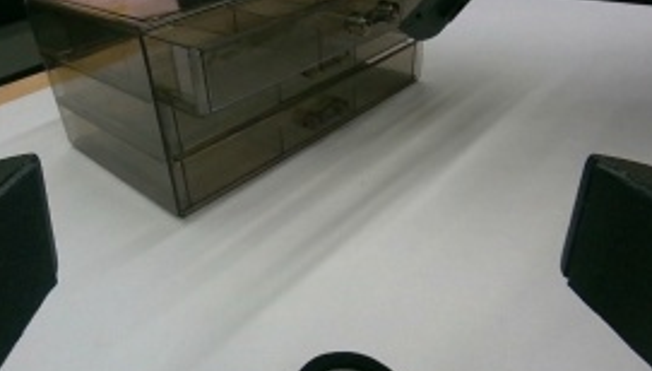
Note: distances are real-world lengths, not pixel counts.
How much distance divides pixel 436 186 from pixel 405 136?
6.0 centimetres

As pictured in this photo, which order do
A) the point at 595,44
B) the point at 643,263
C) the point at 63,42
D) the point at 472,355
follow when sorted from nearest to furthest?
the point at 643,263, the point at 472,355, the point at 63,42, the point at 595,44

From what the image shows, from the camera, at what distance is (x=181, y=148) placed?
0.261 m

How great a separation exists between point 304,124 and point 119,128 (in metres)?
0.114

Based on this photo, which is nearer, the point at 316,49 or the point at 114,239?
the point at 114,239

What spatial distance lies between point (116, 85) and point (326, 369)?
6.90 inches

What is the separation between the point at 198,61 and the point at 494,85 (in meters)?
0.255

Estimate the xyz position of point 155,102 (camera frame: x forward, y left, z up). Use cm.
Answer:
(24.2, 8.1, 3.9)

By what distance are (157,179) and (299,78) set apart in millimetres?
104

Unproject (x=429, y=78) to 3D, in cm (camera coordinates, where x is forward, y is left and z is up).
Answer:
(43.4, -8.2, 8.7)

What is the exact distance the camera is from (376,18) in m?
0.349

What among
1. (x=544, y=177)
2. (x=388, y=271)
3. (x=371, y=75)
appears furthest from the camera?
(x=371, y=75)

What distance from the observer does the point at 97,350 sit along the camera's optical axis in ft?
0.681

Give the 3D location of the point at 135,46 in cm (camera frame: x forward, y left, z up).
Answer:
(23.3, 8.7, 6.4)

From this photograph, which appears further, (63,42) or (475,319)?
(63,42)

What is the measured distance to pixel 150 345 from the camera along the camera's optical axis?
210 millimetres

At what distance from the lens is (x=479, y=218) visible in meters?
0.280

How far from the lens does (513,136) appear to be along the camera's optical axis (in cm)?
35.2

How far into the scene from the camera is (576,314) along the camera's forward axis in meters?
0.225

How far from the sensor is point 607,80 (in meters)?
0.418

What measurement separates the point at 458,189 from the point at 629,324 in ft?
0.729

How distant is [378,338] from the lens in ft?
0.703

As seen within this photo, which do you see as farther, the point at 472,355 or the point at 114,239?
the point at 114,239
